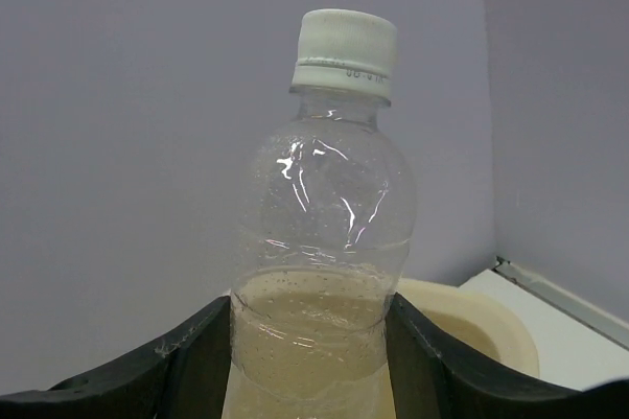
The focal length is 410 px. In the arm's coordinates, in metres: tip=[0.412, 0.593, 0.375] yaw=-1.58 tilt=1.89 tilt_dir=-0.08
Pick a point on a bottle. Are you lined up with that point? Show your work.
Bottle: pixel (325, 206)
Going straight down, the gripper lands at: (310, 305)
Error right in the picture ≈ 0.014 m
Error up in the picture ≈ 0.002 m
Picture right, in the arm's axes = (cos(yaw), sin(yaw)) = (cos(-1.58), sin(-1.58)) = (-0.009, -1.000)
Picture up, in the arm's axes = (-sin(yaw), cos(yaw)) = (1.000, -0.009)
Move = error right × picture right + error up × picture up = 0.014 × (-0.009, -1.000) + 0.002 × (1.000, -0.009) = (0.002, -0.014) m
Goal = tip + move = (0.412, 0.593) + (0.002, -0.014) = (0.414, 0.579) m
Distance to move = √(0.002² + (-0.014)²) = 0.014 m
Lined up (within 0.02 m)? 0.014 < 0.02, so yes
